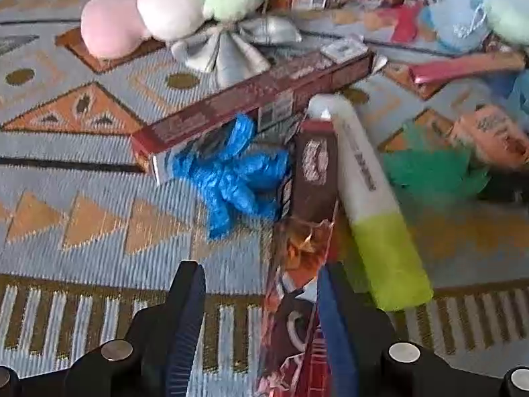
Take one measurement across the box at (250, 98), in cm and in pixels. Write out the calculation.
True span ~ 2.5 cm
Opposite edges: (242, 81), (266, 129)
Span in the image = sqrt((266 - 242)**2 + (129 - 81)**2) = 54 px
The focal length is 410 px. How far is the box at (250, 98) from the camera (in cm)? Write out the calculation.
Distance = focal length * true span / span in the image = 410 * 2.5 / 54 = 19.0 cm
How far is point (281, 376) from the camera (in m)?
0.11
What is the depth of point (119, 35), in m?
0.21
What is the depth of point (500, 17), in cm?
24.4
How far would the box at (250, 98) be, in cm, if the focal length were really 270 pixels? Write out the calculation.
Distance = focal length * true span / span in the image = 270 * 2.5 / 54 = 12.5 cm
